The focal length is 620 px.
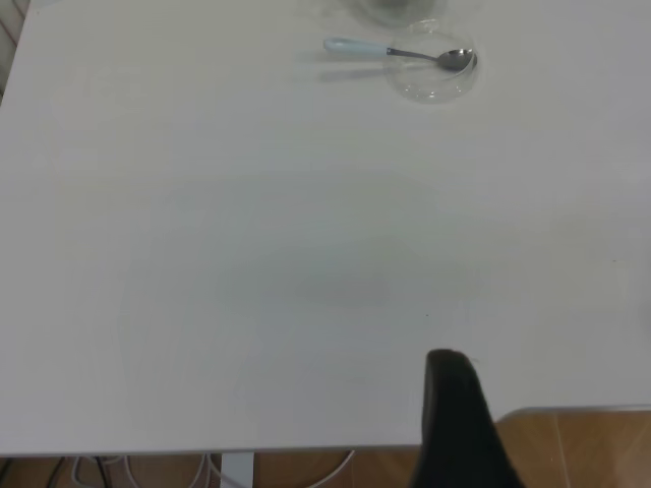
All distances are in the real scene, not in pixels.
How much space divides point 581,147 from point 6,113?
1.661ft

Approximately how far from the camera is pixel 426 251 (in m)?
0.50

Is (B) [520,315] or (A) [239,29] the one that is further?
(A) [239,29]

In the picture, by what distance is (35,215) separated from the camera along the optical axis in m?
0.52

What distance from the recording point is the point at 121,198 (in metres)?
0.52

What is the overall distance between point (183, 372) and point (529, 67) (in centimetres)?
40.7

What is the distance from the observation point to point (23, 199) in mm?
523

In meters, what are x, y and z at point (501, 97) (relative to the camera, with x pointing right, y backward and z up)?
(0.153, -0.564, 0.139)

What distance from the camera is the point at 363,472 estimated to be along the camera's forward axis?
4.222 ft

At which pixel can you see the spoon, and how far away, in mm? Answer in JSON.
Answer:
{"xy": [356, 46], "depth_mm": 591}

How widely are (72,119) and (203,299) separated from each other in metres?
0.22

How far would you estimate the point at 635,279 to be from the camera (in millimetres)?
482

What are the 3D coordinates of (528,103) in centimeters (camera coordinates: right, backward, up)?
(17.5, -56.0, 13.3)

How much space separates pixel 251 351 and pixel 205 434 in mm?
66

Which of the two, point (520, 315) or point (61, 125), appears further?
point (61, 125)

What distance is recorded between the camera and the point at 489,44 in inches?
23.29

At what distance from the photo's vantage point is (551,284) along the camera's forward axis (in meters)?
0.48

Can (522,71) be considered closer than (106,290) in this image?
No
